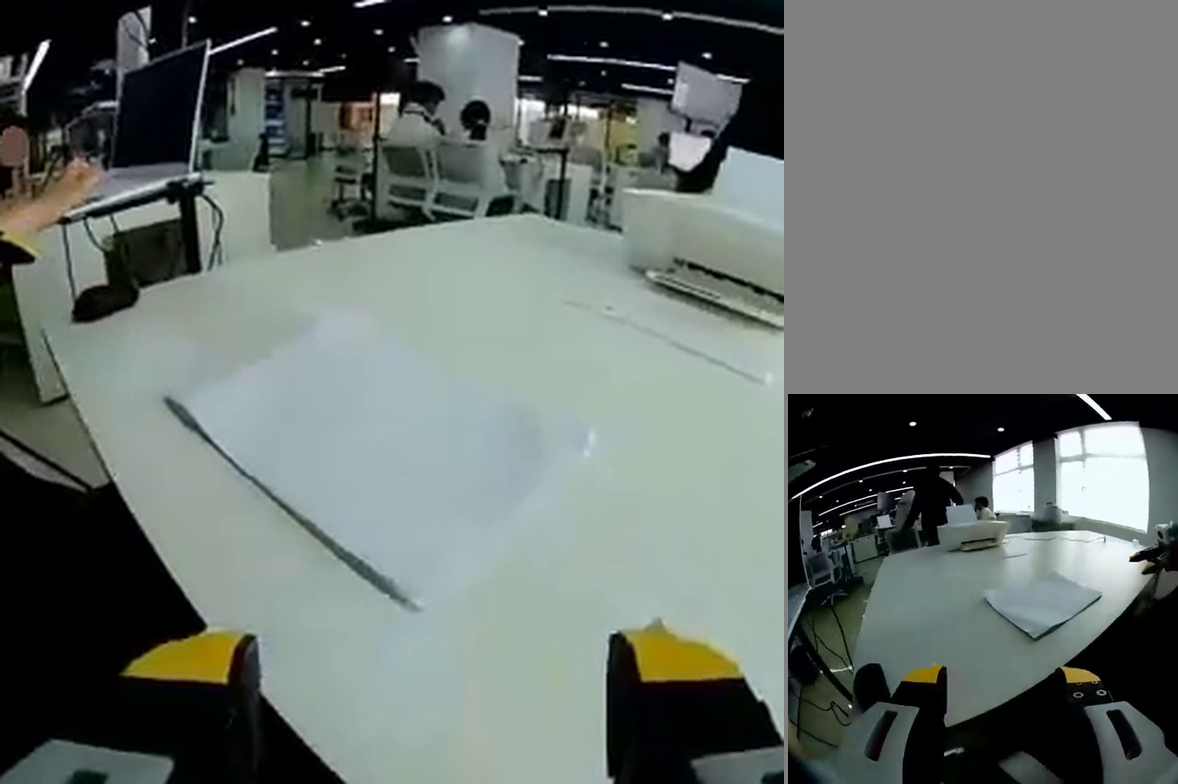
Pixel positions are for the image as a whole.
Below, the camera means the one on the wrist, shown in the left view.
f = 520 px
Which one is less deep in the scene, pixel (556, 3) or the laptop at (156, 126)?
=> the laptop at (156, 126)
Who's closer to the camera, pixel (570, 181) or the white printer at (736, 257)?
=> the white printer at (736, 257)
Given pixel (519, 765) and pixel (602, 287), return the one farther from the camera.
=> pixel (602, 287)
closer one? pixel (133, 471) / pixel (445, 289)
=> pixel (133, 471)
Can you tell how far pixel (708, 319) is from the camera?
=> about 65.2 cm
